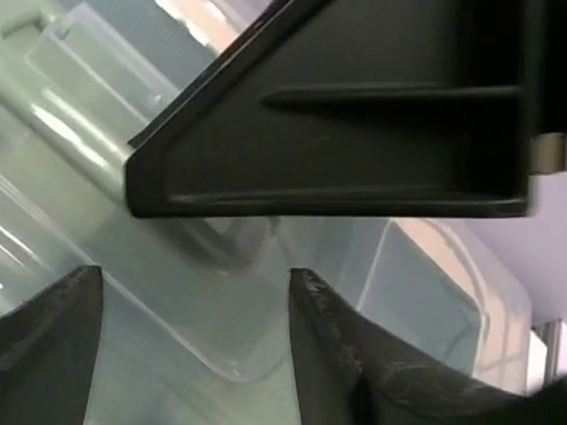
Q: Depth of point (520, 34) from the viewer?
A: Approx. 12.2 cm.
Q: camera to point (345, 190) distance pls
A: Approx. 13.0 cm.
Q: Report the point-to-point distance between point (520, 34) and point (362, 91).
A: Approx. 3.1 cm.
Q: Which one is closer to the lens, point (424, 370) or point (315, 159), in this image?
A: Point (424, 370).
Q: what depth is point (398, 16) at
A: Approx. 12.7 cm.
